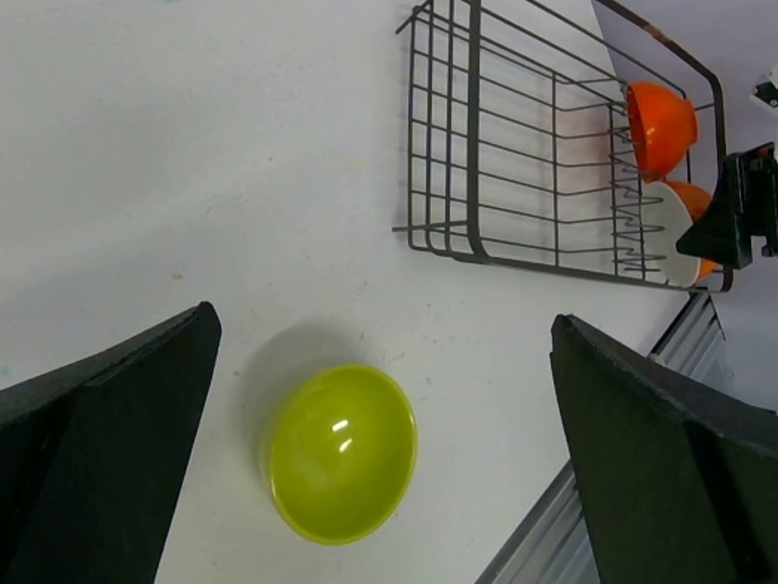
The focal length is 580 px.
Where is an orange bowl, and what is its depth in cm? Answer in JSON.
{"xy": [664, 125], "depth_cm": 58.7}
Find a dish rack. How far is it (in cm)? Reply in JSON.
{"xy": [521, 180], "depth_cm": 59.1}
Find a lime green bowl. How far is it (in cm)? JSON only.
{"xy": [340, 440], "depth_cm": 41.0}
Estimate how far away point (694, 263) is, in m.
0.568
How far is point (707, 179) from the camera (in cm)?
76.8
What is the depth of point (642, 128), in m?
0.587
